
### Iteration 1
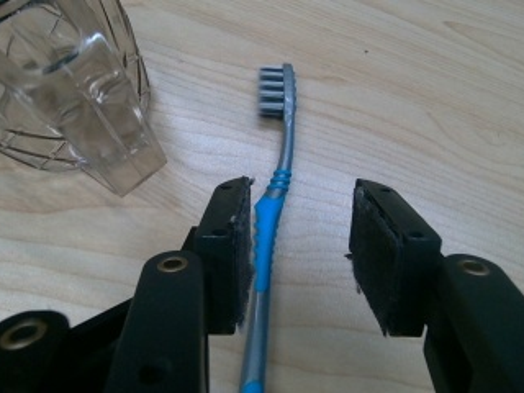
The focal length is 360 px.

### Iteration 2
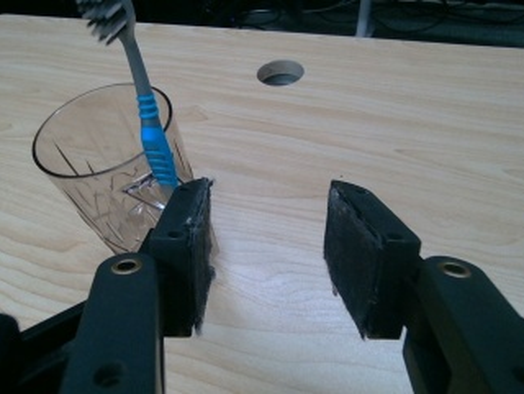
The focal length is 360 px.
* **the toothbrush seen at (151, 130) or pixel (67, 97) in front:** The toothbrush seen at (151, 130).
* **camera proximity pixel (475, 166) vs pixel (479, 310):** Pixel (479, 310).
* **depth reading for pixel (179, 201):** 89 mm.
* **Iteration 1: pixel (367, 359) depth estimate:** 136 mm.
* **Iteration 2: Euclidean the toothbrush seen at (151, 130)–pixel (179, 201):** 76 mm.
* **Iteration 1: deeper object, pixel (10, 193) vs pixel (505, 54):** Pixel (505, 54).
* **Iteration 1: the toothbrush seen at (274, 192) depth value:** 146 mm.
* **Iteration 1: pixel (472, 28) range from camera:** 193 mm.
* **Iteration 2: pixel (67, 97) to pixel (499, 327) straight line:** 445 mm.
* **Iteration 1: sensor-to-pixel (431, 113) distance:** 174 mm.
